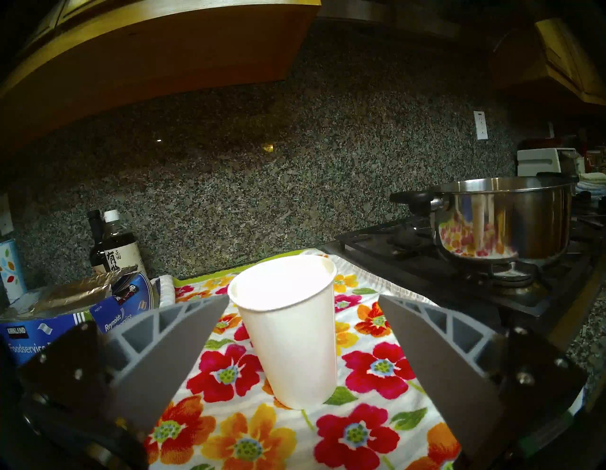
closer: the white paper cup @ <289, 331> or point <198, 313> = point <198, 313>
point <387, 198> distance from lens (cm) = 70.8
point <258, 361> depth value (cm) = 23.7
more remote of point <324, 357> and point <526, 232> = point <526, 232>
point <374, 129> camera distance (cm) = 65.7
